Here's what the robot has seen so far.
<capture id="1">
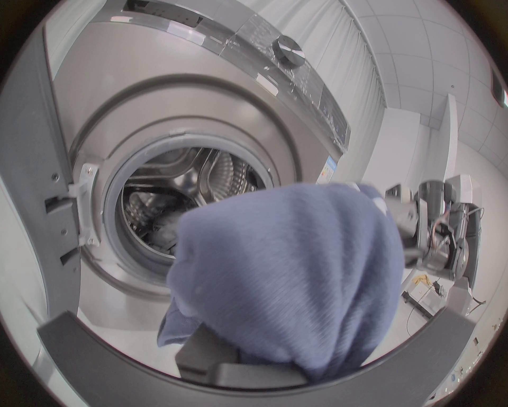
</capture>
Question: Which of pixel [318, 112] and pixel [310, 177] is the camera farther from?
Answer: Pixel [310, 177].

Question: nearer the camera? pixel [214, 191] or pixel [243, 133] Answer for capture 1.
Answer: Pixel [243, 133].

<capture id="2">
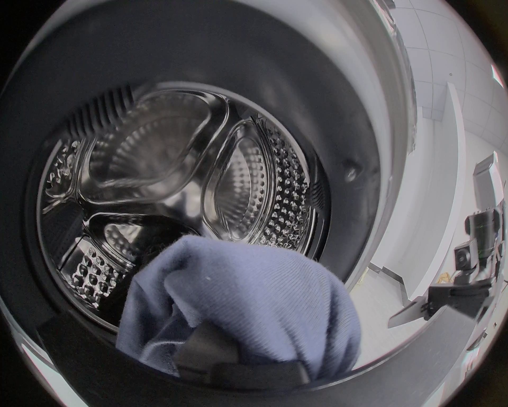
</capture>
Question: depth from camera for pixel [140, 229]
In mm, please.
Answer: Approx. 268 mm.

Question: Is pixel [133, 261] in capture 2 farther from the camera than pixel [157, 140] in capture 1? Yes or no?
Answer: Yes.

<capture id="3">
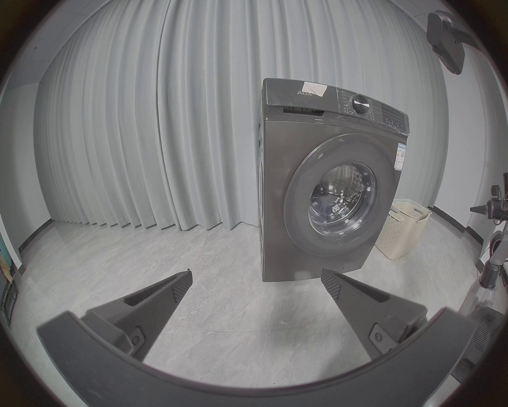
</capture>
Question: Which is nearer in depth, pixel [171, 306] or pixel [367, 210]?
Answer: Pixel [171, 306].

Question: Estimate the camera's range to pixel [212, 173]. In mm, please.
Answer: Approx. 948 mm.

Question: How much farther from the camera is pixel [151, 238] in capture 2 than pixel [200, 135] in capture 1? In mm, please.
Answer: 127 mm.

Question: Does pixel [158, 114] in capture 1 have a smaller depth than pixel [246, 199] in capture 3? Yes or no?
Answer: Yes.

